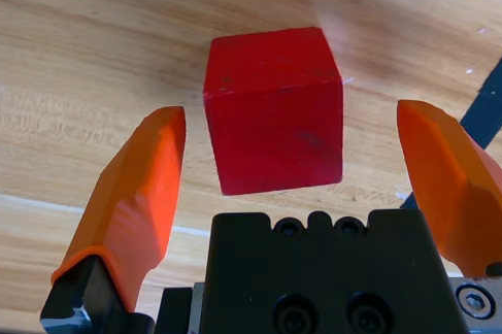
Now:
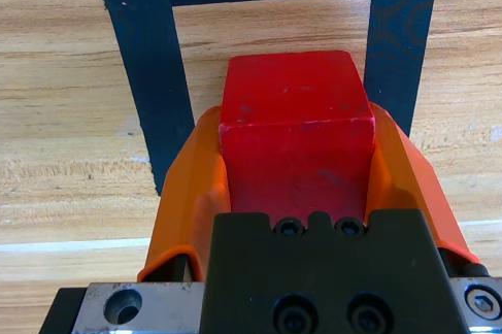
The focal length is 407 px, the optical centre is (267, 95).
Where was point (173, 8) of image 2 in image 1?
out of view
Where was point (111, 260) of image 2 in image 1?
hidden
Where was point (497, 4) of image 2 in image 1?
out of view
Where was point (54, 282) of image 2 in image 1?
hidden
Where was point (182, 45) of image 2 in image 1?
[501, 129]
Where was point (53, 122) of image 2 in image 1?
[367, 152]
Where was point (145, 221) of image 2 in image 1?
hidden
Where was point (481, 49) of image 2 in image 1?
out of view
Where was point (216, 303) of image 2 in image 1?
on the gripper
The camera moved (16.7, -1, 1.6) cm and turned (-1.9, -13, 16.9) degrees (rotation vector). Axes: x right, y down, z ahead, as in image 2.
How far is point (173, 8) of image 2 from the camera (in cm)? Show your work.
Same point in image 1: out of view, so can't triangulate
Estimated depth ≈ 12.7 cm
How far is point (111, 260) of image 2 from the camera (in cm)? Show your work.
Same point in image 1: hidden, so can't triangulate
Estimated depth ≈ 19.4 cm
